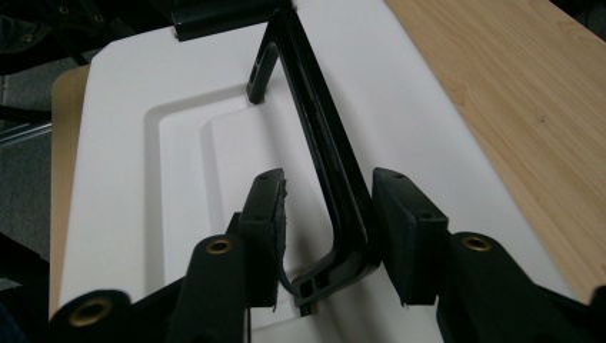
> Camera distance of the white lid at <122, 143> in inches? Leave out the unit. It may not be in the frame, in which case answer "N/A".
5.8
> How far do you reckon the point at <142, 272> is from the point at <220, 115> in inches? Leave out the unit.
3.1
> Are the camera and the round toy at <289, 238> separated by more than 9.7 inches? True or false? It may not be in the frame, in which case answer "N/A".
N/A
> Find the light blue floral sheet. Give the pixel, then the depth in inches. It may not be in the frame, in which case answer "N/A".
N/A
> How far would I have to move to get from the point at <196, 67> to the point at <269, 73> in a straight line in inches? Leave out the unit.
2.0
